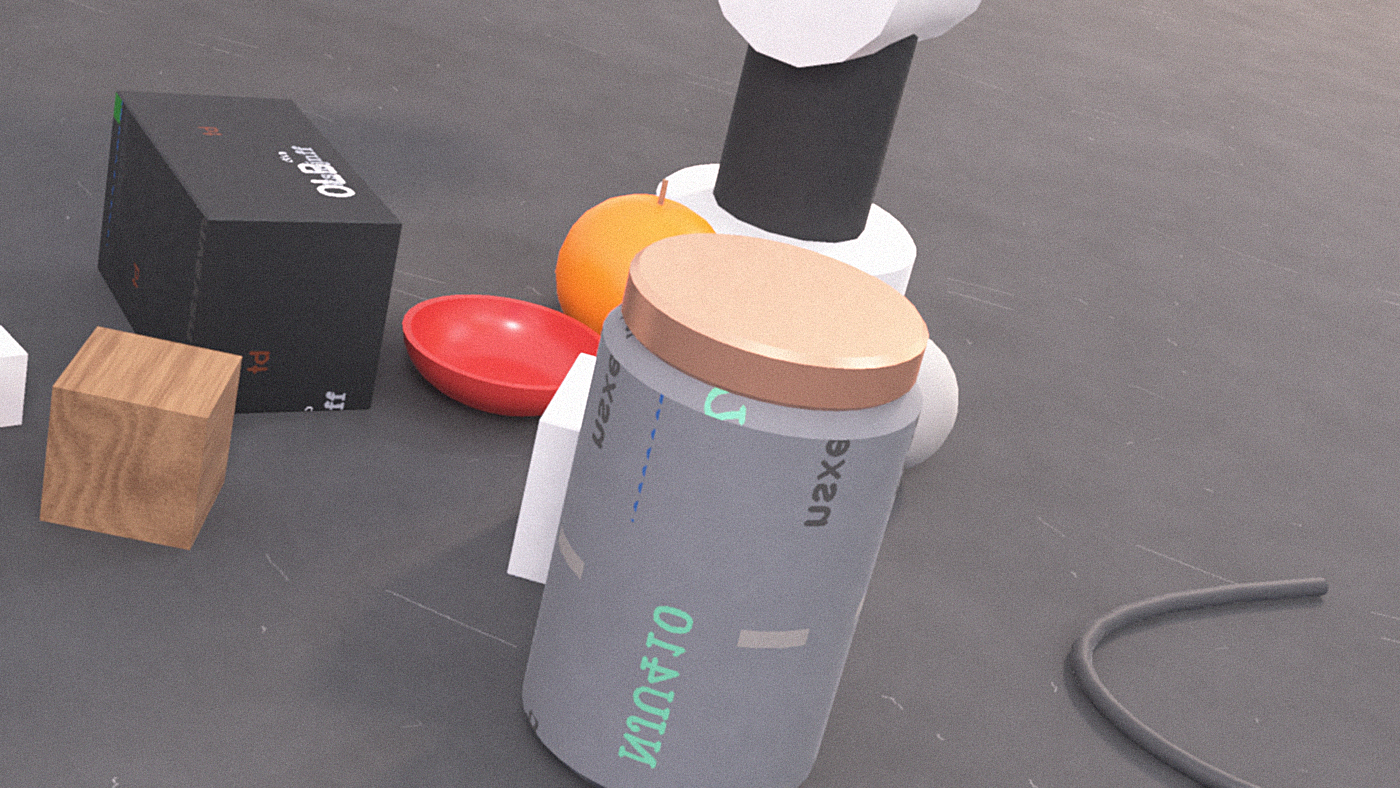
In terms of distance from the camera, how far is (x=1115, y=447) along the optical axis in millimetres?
832

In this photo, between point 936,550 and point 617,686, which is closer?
point 617,686

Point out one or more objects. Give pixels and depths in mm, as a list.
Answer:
- bowl (495, 350): 767 mm
- jar (722, 514): 491 mm

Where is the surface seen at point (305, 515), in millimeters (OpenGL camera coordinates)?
(-127, -39, -633)

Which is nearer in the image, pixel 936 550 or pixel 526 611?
pixel 526 611

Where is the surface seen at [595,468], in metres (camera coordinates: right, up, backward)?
(-0.027, -0.019, -0.510)

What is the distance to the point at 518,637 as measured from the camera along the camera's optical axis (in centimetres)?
59.7

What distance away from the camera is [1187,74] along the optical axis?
152.5cm

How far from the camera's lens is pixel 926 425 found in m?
0.729

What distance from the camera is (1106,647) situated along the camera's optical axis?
2.210 ft

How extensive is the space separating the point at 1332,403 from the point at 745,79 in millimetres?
323

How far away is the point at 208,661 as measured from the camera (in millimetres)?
550

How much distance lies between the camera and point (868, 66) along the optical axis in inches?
33.15

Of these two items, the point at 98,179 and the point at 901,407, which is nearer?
the point at 901,407

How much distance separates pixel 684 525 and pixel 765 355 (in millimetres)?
50

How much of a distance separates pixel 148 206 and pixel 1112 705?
0.375 meters

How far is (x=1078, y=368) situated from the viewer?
905mm

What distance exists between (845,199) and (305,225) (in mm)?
287
